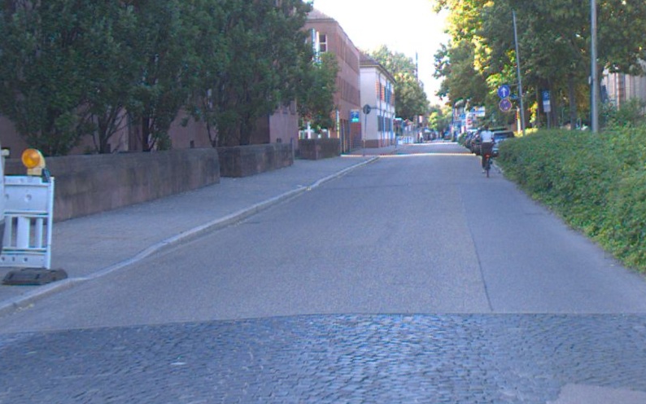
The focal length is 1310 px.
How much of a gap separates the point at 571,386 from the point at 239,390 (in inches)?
85.7

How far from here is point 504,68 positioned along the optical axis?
237ft

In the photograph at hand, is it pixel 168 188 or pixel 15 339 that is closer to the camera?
pixel 15 339

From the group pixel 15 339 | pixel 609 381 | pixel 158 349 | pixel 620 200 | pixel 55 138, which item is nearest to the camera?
pixel 609 381

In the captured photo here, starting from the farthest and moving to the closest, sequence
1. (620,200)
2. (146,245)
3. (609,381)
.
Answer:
1. (146,245)
2. (620,200)
3. (609,381)

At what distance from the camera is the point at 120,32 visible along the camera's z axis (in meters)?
26.9

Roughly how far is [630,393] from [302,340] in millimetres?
3273

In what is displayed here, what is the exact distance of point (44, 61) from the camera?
26123 mm

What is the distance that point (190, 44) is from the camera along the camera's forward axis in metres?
31.3

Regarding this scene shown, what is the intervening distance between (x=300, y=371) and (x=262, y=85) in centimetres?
4515

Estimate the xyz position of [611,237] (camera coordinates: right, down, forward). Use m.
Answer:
(3.73, 0.45, 16.81)

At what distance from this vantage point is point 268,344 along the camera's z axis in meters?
10.8

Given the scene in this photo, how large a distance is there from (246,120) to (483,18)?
26329 mm

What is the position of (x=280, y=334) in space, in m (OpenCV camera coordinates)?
(-0.35, 1.06, 11.27)

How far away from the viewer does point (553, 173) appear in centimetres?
2790

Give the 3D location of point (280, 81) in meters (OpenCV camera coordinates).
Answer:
(-1.73, -4.71, 53.90)

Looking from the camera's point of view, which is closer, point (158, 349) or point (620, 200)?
point (158, 349)

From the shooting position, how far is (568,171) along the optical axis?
2406 cm

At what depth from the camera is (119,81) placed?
27.2 m

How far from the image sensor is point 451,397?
8340 mm

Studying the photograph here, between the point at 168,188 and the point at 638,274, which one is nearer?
the point at 638,274

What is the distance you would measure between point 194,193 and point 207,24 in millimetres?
4951

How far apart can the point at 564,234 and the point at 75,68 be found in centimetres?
1057
